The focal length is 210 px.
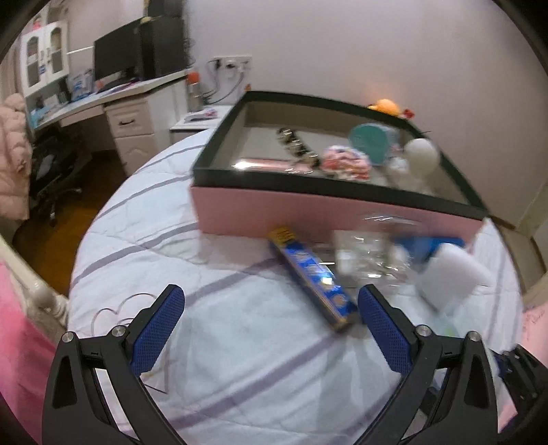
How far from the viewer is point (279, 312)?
0.123m

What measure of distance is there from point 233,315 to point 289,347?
39 mm

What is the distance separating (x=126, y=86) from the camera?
765 millimetres

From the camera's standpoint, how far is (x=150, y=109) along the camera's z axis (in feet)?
2.538

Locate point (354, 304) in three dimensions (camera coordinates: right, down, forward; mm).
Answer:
(51, 47, 111)

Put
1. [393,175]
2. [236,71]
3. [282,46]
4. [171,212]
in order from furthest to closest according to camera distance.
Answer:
[236,71]
[282,46]
[393,175]
[171,212]

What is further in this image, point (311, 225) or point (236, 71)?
point (236, 71)

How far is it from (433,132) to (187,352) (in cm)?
171.9

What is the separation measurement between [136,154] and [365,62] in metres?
1.418

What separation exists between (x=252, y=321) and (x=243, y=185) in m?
0.084

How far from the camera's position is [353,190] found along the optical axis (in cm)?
12.8

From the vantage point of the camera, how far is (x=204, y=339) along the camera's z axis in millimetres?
107

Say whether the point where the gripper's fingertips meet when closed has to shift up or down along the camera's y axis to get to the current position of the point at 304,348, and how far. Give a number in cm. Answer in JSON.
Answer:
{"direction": "down", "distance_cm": 3.7}

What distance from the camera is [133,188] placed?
0.193 m

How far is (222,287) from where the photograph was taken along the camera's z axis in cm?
13.2

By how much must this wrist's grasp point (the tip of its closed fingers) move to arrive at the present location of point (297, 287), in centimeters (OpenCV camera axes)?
(1.9, 0.6, 0.6)

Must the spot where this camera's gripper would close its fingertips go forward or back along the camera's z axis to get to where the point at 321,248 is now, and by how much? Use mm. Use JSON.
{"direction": "forward", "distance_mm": 29}

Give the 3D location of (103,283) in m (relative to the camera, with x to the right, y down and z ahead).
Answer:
(-0.125, 0.044, 0.118)

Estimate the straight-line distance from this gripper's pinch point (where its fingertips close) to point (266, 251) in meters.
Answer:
0.029

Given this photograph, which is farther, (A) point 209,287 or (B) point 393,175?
(B) point 393,175

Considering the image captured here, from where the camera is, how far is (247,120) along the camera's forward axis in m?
0.299

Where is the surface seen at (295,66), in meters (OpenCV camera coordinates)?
(0.155, -0.932, 0.975)

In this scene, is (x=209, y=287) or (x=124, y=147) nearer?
(x=209, y=287)

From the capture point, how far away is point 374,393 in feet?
0.279

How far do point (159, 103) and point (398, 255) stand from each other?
3.724ft

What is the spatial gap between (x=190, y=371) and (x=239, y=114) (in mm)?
274

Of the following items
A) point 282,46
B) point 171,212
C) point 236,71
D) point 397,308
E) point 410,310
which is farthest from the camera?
point 236,71
